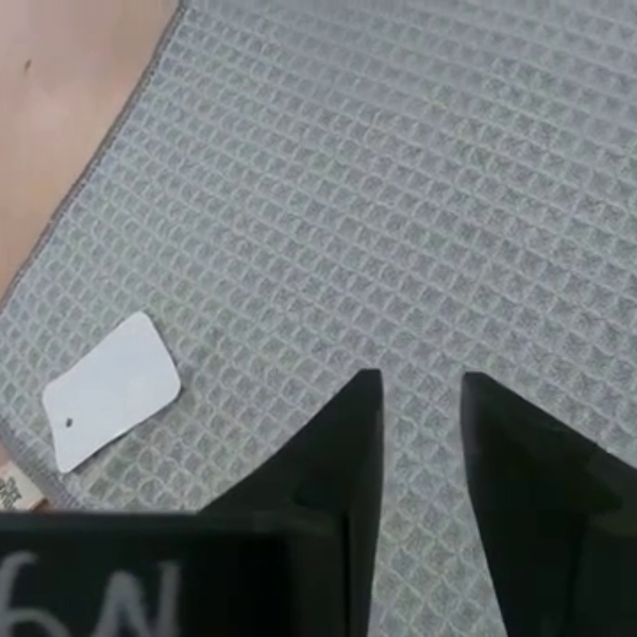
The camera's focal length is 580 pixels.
* **the white tag left or right of hand:** left
* **TCP advance needed to reach the white tag (centimetres):** 7
